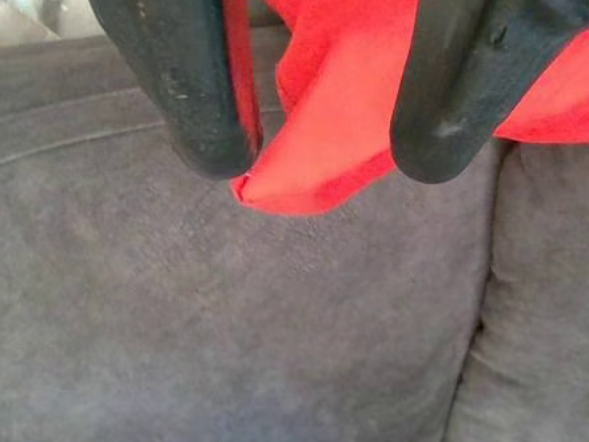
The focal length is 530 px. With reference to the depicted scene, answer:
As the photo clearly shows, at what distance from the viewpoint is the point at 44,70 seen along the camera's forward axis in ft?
1.386

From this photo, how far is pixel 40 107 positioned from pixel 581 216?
371 millimetres

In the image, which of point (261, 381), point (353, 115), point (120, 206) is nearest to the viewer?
point (353, 115)

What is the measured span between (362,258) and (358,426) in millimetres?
208

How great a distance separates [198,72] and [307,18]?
194 millimetres

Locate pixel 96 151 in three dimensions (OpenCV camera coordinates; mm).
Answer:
(-132, -47, 358)

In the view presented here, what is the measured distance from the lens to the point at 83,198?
35.4cm

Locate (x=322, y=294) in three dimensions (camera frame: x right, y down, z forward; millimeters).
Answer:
(21, 54, 396)

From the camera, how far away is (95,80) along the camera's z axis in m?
0.399

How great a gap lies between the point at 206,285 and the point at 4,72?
241 mm

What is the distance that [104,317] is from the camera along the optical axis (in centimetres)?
37.6

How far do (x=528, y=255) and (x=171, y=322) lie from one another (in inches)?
9.99

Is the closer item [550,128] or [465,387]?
[550,128]

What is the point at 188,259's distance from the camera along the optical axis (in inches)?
14.39

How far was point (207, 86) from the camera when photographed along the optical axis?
6.7 cm

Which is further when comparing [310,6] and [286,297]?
[286,297]

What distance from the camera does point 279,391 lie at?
1.462 feet

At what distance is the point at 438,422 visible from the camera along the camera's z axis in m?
0.560

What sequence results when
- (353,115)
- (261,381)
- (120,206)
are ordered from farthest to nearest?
(261,381) → (120,206) → (353,115)

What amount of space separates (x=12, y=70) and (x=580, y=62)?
0.410m

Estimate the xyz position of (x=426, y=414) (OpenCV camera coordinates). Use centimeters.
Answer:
(13.4, 19.5, 53.7)

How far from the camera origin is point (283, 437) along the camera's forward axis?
1.609 ft

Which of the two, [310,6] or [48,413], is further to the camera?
[48,413]
